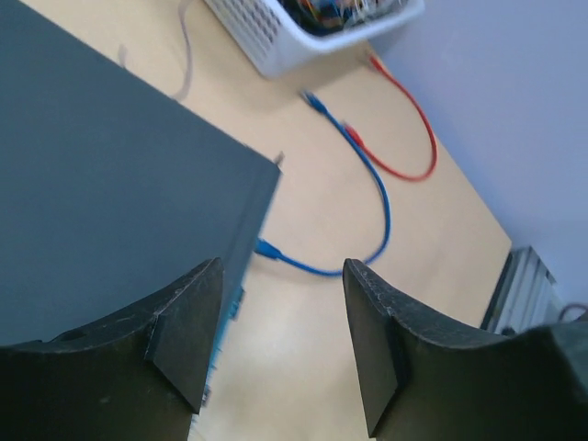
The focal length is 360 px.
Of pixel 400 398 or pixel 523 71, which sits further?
pixel 523 71

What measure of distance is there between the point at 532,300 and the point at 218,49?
653 mm

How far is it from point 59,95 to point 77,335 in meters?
0.27

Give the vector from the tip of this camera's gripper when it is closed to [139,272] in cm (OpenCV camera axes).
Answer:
(-10.8, 1.8, 11.0)

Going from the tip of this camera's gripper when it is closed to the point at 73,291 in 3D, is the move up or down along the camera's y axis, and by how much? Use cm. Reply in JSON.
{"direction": "down", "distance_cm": 2.7}

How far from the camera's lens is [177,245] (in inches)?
11.09

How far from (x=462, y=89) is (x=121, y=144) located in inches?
21.98

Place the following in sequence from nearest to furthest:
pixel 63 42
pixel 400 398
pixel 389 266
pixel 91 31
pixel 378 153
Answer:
pixel 400 398, pixel 63 42, pixel 91 31, pixel 389 266, pixel 378 153

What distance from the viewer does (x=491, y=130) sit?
0.61m

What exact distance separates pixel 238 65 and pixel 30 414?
458 millimetres

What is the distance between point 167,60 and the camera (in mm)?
390

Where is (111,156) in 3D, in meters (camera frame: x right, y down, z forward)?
(-0.143, -0.053, 0.276)

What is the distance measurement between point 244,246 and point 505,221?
0.57 metres

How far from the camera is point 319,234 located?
0.42 meters

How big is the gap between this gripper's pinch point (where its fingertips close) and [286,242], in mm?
245

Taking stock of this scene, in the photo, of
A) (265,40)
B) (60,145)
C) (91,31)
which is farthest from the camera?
(265,40)

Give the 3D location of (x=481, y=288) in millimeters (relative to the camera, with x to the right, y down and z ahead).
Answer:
(295, 101, 569)

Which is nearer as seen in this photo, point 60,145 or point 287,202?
point 60,145

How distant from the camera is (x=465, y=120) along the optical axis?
63.1cm

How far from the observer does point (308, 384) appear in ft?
1.14

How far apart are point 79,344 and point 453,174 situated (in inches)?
26.55

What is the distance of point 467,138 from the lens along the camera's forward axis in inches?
25.29

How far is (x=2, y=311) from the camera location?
8.23 inches

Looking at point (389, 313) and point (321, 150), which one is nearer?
point (389, 313)

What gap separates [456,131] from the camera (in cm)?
64.8

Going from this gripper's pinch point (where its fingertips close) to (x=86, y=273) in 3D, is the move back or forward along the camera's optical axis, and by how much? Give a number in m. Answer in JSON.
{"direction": "forward", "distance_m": 0.091}

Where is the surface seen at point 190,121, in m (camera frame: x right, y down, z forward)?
(-0.097, -0.095, 0.327)
